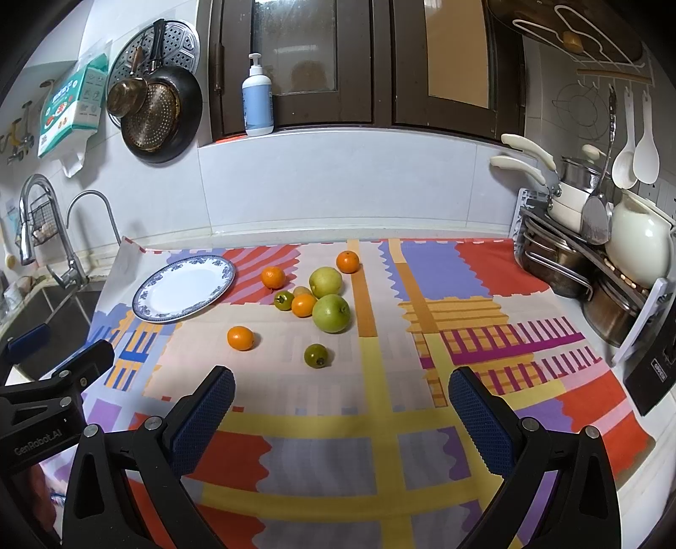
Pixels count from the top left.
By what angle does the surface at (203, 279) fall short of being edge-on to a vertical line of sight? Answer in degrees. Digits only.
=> 87
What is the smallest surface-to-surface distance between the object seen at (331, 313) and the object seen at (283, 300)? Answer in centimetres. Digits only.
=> 5.3
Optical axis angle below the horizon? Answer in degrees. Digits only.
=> 32
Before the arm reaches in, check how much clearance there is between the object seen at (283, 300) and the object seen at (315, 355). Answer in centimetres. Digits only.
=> 9.9
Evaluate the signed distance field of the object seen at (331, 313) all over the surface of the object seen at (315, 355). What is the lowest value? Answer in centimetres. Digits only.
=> 3.7
